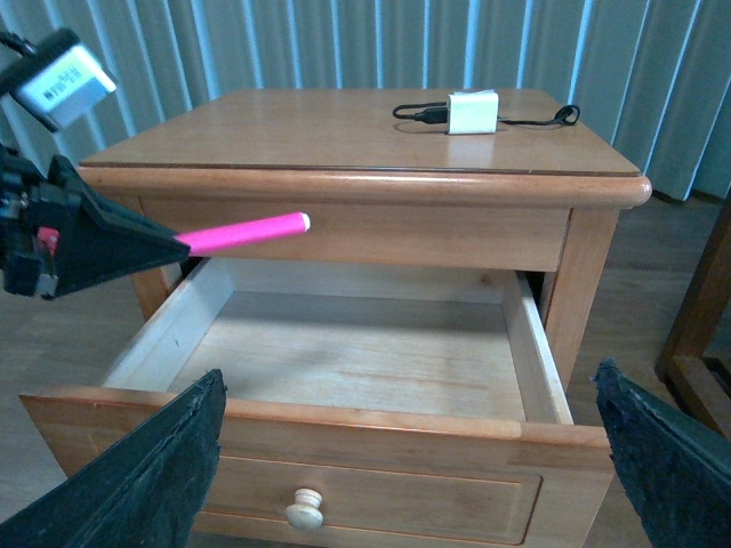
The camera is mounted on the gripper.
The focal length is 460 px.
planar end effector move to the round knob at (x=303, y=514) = left by 4.9 centimetres and down by 20.8 centimetres
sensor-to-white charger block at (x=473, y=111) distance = 45.1 centimetres
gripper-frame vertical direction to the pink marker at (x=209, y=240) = down
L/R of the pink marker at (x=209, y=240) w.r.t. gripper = left
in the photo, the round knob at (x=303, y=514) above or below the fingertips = below
